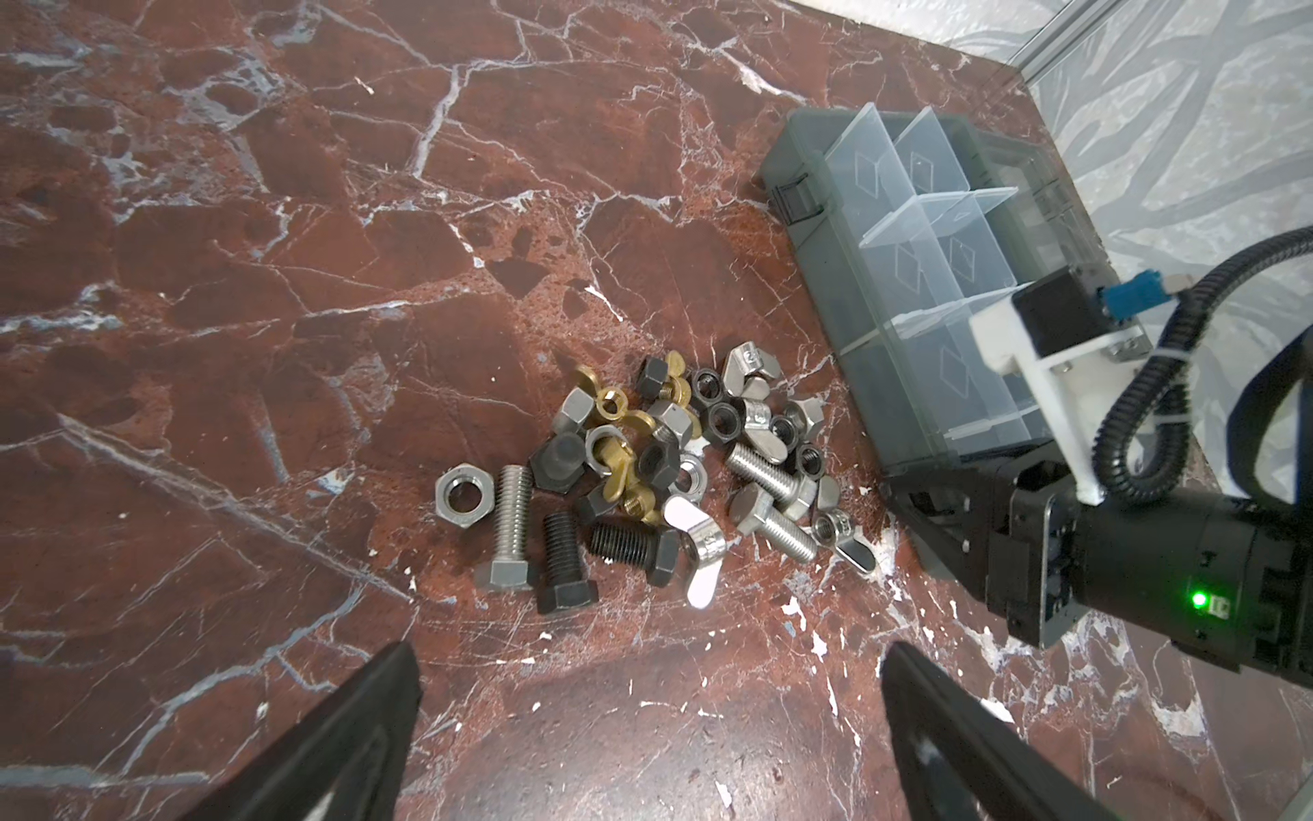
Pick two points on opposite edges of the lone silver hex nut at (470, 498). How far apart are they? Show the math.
True size: about 2.6 cm
Opposite edges: (437, 481), (492, 509)
Size in pixels = sqrt((492 - 437)^2 + (509 - 481)^2) = 62 px
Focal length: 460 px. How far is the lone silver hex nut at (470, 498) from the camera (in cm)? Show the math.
Distance from the camera = focal length * true size / size in pixels = 460 * 2.6 / 62 = 19.3 cm
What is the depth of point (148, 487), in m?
0.172
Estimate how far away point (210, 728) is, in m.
0.160
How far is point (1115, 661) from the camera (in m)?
0.331
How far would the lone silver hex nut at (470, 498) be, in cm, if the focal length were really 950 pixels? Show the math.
Distance from the camera = focal length * true size / size in pixels = 950 * 2.6 / 62 = 39.8 cm
